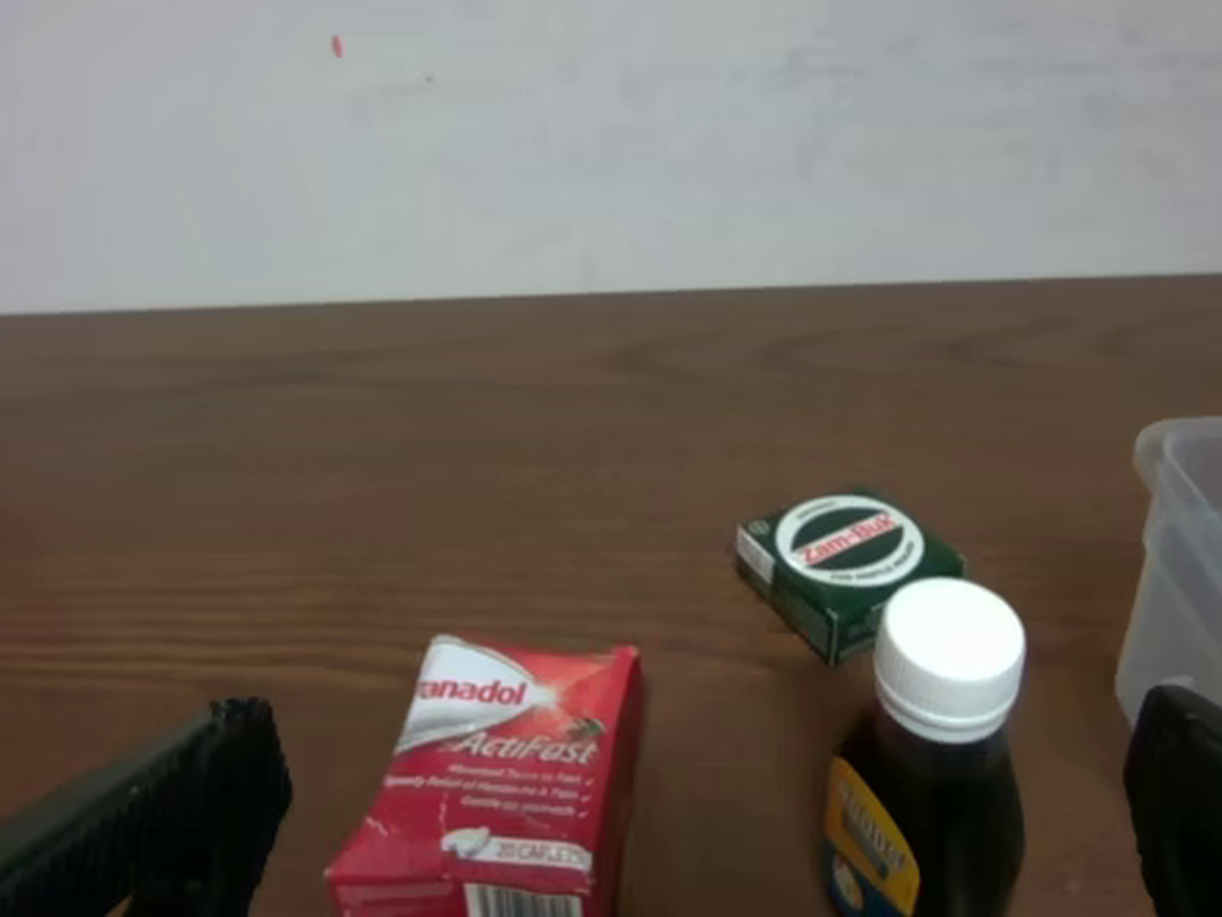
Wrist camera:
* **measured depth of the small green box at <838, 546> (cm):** 34.4
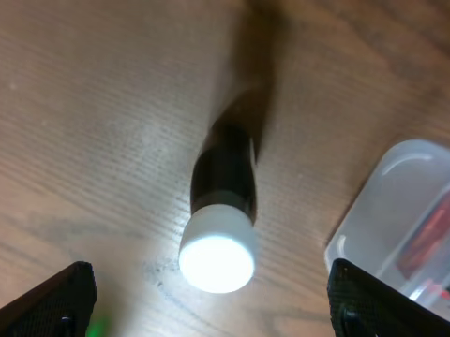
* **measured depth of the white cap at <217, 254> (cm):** 11.0
